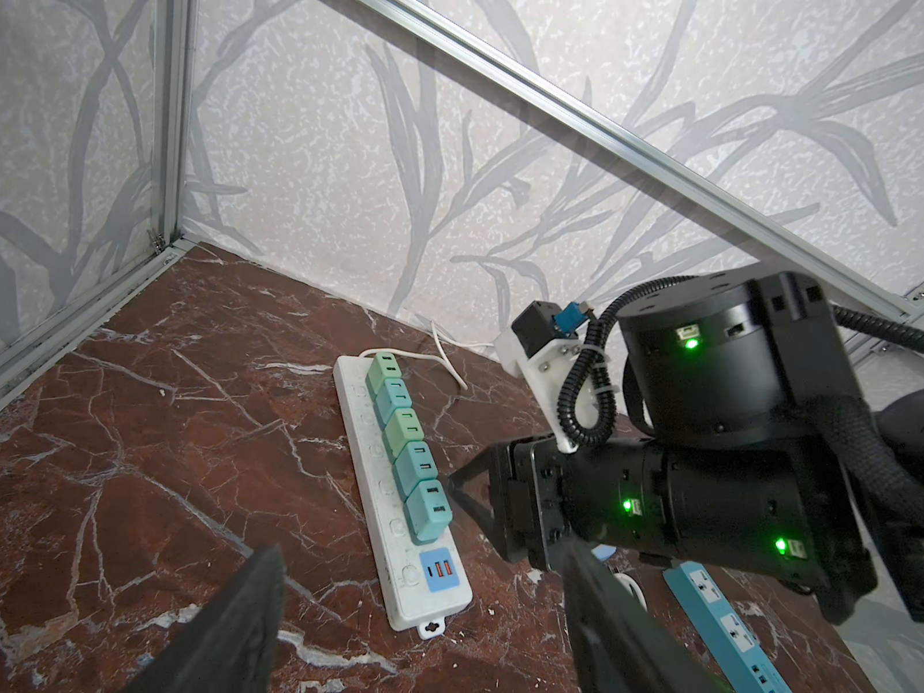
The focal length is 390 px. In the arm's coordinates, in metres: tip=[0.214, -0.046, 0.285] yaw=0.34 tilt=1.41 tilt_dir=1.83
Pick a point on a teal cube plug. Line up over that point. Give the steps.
Teal cube plug: at (414, 465)
Spot straight below the gripper: below the image
Error right in the image: about 0.093 m
Error up in the image: about 0.199 m
Image right, in the arm's axes = (cos(yaw), sin(yaw)) = (cos(0.34), sin(0.34)) = (0.943, 0.333)
Image up, in the arm's axes = (-sin(yaw), cos(yaw)) = (-0.333, 0.943)
Move = error right * image right + error up * image up = 0.093 * (0.943, 0.333) + 0.199 * (-0.333, 0.943) = (0.021, 0.219) m
New position = tip + move = (0.214, -0.046) + (0.021, 0.219) = (0.235, 0.173) m
Length of the move = sqrt(0.021^2 + 0.219^2) = 0.220 m
Already lined up (within 0.02 m)? 0.220 >= 0.02, so no
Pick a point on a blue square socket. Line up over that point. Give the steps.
Blue square socket: at (391, 398)
Spot straight below the gripper: below the image
Error right in the image: about 0.064 m
Error up in the image: about 0.277 m
Image right, in the arm's axes = (cos(yaw), sin(yaw)) = (cos(0.34), sin(0.34)) = (0.943, 0.333)
Image up, in the arm's axes = (-sin(yaw), cos(yaw)) = (-0.333, 0.943)
Move = error right * image right + error up * image up = 0.064 * (0.943, 0.333) + 0.277 * (-0.333, 0.943) = (-0.032, 0.283) m
New position = tip + move = (0.214, -0.046) + (-0.032, 0.283) = (0.182, 0.237) m
Length of the move = sqrt((-0.032)^2 + 0.283^2) = 0.285 m
Already lined up (within 0.02 m)? 0.285 >= 0.02, so no
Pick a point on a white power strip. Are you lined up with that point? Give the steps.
White power strip: at (422, 598)
Spot straight below the gripper: below the image
Error right in the image: about 0.121 m
Error up in the image: about 0.107 m
Image right, in the arm's axes = (cos(yaw), sin(yaw)) = (cos(0.34), sin(0.34)) = (0.943, 0.333)
Image up, in the arm's axes = (-sin(yaw), cos(yaw)) = (-0.333, 0.943)
Move = error right * image right + error up * image up = 0.121 * (0.943, 0.333) + 0.107 * (-0.333, 0.943) = (0.078, 0.141) m
New position = tip + move = (0.214, -0.046) + (0.078, 0.141) = (0.292, 0.095) m
Length of the move = sqrt(0.078^2 + 0.141^2) = 0.161 m
Lined up (within 0.02 m)? 0.161 >= 0.02, so no
